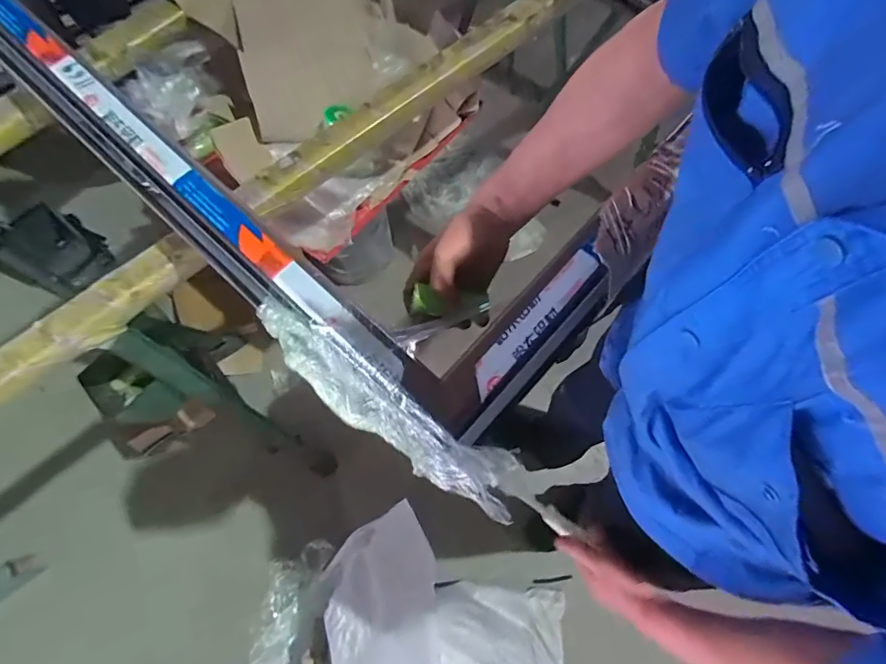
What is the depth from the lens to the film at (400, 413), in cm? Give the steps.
Edge pixels: (257, 314), (498, 485)
Real size across the view ≈ 27.0 cm
Size in the image = √((498 - 257)² + (485 - 314)²) = 296 px
Focal length ≈ 460 px
Distance = focal length × real size / size in the image = 460 × 27.0 / 296 = 42.0 cm
